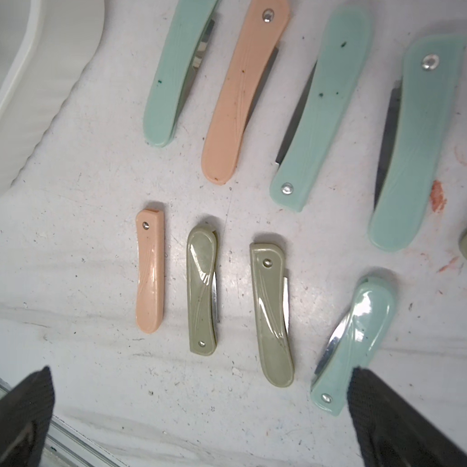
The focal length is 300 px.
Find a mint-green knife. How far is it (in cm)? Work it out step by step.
Position in the image: (184, 49)
Endpoints: (163, 49), (201, 60)
Size in pixels = √((201 − 163)² + (60 − 49)²) = 40 px
True size ≈ 2.4 cm
Distance from the camera = focal length × true size ÷ size in pixels = 300 × 2.4 ÷ 40 = 18.0 cm
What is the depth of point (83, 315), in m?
0.292
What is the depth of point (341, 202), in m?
0.174
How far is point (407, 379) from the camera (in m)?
0.187
